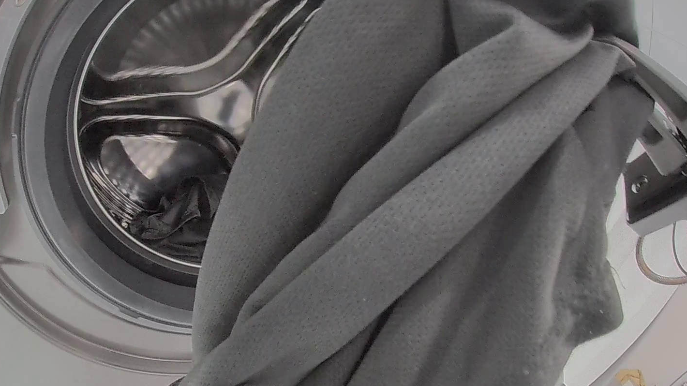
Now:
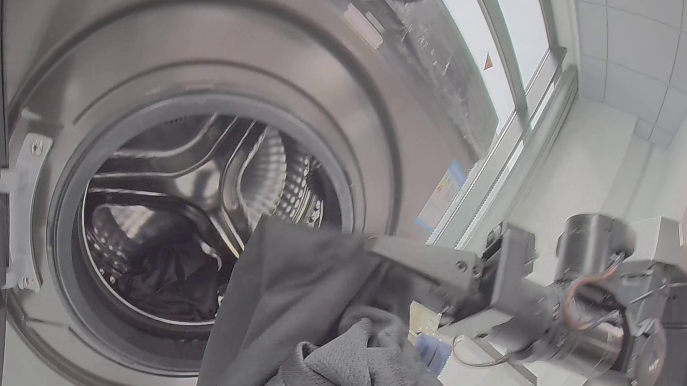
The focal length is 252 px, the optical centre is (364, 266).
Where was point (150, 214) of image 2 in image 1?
[170, 148]
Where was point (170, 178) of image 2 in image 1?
[195, 97]
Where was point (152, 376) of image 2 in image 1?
[165, 335]
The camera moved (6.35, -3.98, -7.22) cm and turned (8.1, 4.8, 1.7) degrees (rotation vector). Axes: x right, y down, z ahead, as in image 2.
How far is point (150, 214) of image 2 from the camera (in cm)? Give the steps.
Match in image 1: (170, 148)
Lens distortion: too large to triangulate
Depth ~ 37.2 cm
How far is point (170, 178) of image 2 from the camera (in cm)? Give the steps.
Match in image 1: (195, 97)
Lens distortion: too large to triangulate
Depth ~ 36.1 cm
